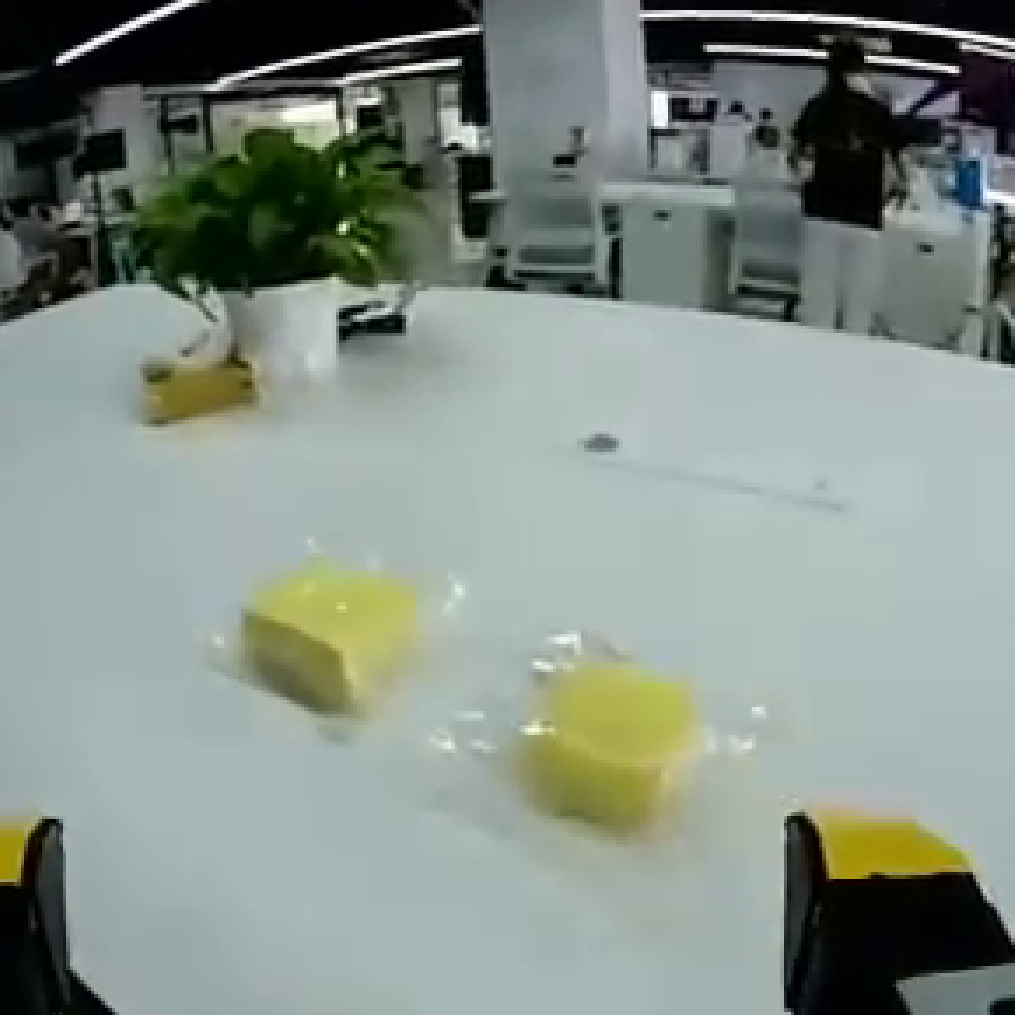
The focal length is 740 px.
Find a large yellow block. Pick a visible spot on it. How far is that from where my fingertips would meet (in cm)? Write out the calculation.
Where the fingertips would meet: at (483, 804), depth ≈ 12.8 cm
Large yellow block: at (327, 628), depth ≈ 40.3 cm
Ahead = object depth - fingertip depth = 40.3 - 12.8 = 27.5 cm
Right of the fingertips ≈ -6.4 cm
Down from the fingertips ≈ 1.4 cm
Total distance = √(ahead² + right² + down²) = √(27.5² + (-6.4)² + 1.4²) = 28.3 cm
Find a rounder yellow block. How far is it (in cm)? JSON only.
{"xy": [614, 733], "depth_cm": 31.8}
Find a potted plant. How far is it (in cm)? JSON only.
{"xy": [281, 218], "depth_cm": 81.9}
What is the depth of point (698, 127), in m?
5.063
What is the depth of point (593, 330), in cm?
104.5
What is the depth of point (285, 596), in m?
0.434
